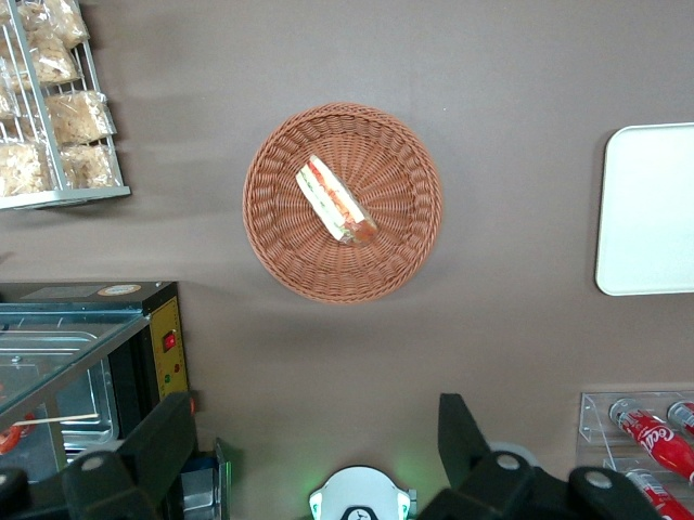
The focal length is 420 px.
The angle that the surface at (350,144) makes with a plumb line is 82°.
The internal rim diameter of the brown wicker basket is 27.4cm.
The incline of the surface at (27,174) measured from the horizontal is 12°.
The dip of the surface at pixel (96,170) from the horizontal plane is 13°.
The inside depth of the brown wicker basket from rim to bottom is 4.4cm.
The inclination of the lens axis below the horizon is 77°.
